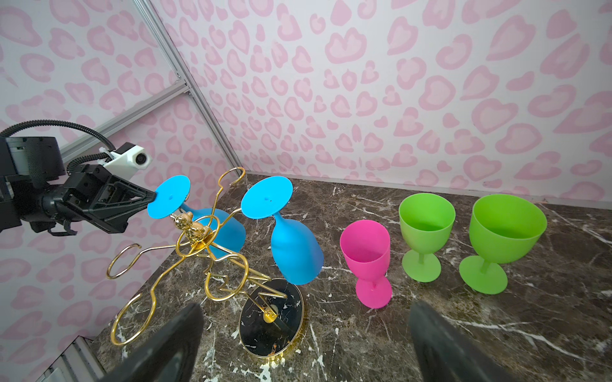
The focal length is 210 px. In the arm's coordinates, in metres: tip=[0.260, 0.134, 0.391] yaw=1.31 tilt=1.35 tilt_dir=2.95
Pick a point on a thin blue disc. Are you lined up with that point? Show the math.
Thin blue disc: at (266, 198)
Going straight down, the gripper lands: below the picture
Gap right in the picture ≈ -0.077 m
Gap up in the picture ≈ 0.184 m
Picture right, in the arm's axes = (cos(yaw), sin(yaw)) = (cos(1.31), sin(1.31)) = (0.258, 0.966)
Picture up, in the arm's axes = (-sin(yaw), cos(yaw)) = (-0.966, 0.258)
Move = gap right · picture right + gap up · picture up = -0.077 · (0.258, 0.966) + 0.184 · (-0.966, 0.258) = (-0.198, -0.027) m
Target = tip + move = (0.260, 0.134) + (-0.198, -0.027) = (0.062, 0.107) m
Distance to move = √((-0.198)² + (-0.027)²) = 0.200 m
Lined up (within 0.02 m)? 0.200 ≥ 0.02, so no
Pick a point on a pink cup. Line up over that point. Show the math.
Pink cup: at (364, 237)
Going straight down, the gripper lands: below the picture
Gap right in the picture ≈ 0.044 m
Gap up in the picture ≈ 0.214 m
Picture right, in the arm's axes = (cos(yaw), sin(yaw)) = (cos(1.31), sin(1.31)) = (0.258, 0.966)
Picture up, in the arm's axes = (-sin(yaw), cos(yaw)) = (-0.966, 0.258)
Move = gap right · picture right + gap up · picture up = 0.044 · (0.258, 0.966) + 0.214 · (-0.966, 0.258) = (-0.195, 0.098) m
Target = tip + move = (0.260, 0.134) + (-0.195, 0.098) = (0.065, 0.232) m
Distance to move = √((-0.195)² + 0.098²) = 0.218 m
Lined up to begin with (within 0.02 m)? 0.218 ≥ 0.02, so no
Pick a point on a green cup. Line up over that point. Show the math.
Green cup: at (426, 211)
Going straight down, the gripper lands: below the picture
Gap right in the picture ≈ 0.166 m
Gap up in the picture ≈ 0.244 m
Picture right, in the arm's axes = (cos(yaw), sin(yaw)) = (cos(1.31), sin(1.31)) = (0.258, 0.966)
Picture up, in the arm's axes = (-sin(yaw), cos(yaw)) = (-0.966, 0.258)
Move = gap right · picture right + gap up · picture up = 0.166 · (0.258, 0.966) + 0.244 · (-0.966, 0.258) = (-0.193, 0.223) m
Target = tip + move = (0.260, 0.134) + (-0.193, 0.223) = (0.067, 0.357) m
Distance to move = √((-0.193)² + 0.223²) = 0.295 m
Lined up to begin with (within 0.02 m)? 0.295 ≥ 0.02, so no
